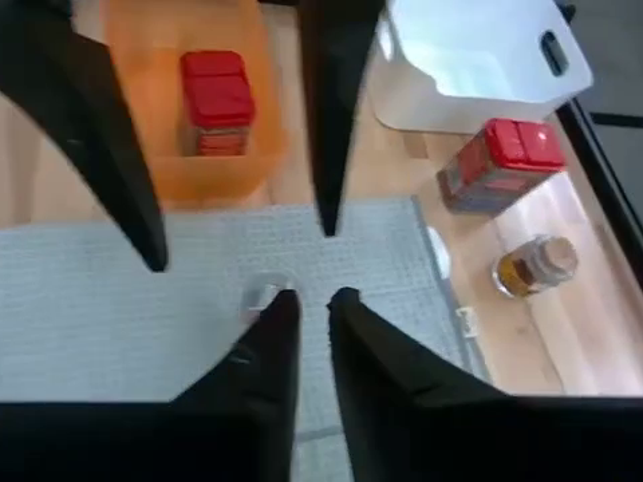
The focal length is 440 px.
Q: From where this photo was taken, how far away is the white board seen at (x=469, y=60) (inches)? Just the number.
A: 21
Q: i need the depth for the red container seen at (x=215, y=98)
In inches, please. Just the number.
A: 12
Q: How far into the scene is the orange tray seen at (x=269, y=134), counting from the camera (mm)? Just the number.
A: 324
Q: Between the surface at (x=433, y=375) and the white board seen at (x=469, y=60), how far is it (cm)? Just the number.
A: 53
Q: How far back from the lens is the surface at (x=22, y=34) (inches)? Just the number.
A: 3
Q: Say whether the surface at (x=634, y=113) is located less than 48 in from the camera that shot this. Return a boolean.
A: False
